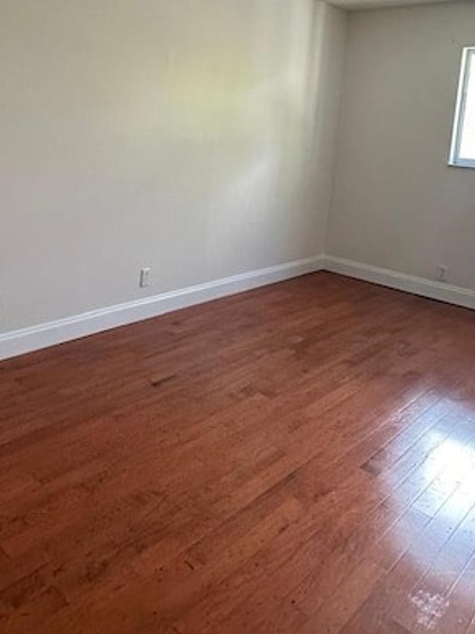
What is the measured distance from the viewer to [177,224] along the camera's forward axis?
3.87 metres

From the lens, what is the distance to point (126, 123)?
10.5 feet

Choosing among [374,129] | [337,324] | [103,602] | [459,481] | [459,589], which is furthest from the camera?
[374,129]

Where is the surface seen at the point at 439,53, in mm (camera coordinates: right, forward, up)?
(1705, 4575, 2265)

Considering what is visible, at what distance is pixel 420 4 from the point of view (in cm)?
452

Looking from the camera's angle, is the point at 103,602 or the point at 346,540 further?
the point at 346,540

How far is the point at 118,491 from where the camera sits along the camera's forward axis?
2231 mm

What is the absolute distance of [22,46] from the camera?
2429 millimetres

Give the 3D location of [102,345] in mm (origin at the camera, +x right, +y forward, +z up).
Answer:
(-848, 3357, -151)

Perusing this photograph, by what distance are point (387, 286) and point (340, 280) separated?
1.32 ft

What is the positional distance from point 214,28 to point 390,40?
200cm

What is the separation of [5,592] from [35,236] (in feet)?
5.77

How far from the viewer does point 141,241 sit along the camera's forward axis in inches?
142

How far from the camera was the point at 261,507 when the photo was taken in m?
2.31

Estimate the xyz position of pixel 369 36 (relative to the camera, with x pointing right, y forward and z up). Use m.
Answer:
(1.24, 4.87, 2.62)

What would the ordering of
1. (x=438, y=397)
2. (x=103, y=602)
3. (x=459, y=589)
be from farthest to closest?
1. (x=438, y=397)
2. (x=459, y=589)
3. (x=103, y=602)

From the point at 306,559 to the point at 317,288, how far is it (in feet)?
10.5

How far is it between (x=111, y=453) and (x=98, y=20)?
230 cm

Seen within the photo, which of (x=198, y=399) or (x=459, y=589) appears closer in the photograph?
(x=459, y=589)

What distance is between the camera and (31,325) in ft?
10.1

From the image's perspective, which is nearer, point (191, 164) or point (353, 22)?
point (191, 164)

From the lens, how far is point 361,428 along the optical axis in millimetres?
2945

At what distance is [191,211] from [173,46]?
47.6 inches
